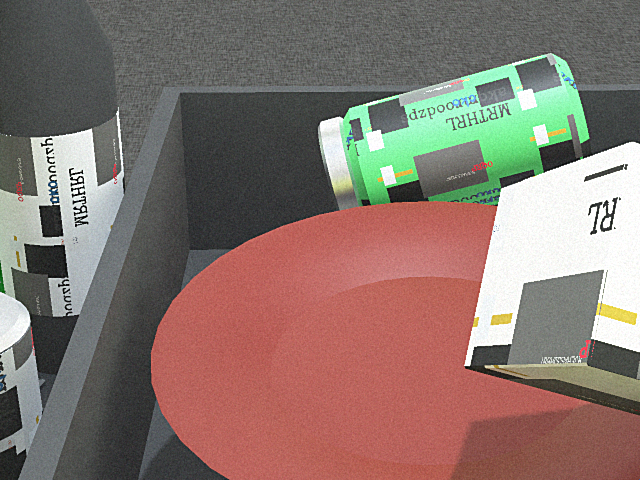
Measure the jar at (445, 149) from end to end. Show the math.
Actual size ≈ 14.4 cm
Opposite edges: (328, 182), (582, 112)
Size in pixels = √((582 - 328)² + (182 - 112)²) = 263 px
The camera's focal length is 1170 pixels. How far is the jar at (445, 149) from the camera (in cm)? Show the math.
Depth = focal length × actual size / size in pixels = 1170 × 14.4 / 263 = 64.1 cm
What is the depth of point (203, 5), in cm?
461.0
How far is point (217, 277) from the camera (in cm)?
58.2
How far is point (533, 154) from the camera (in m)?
0.638
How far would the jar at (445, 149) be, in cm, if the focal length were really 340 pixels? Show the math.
Depth = focal length × actual size / size in pixels = 340 × 14.4 / 263 = 18.6 cm
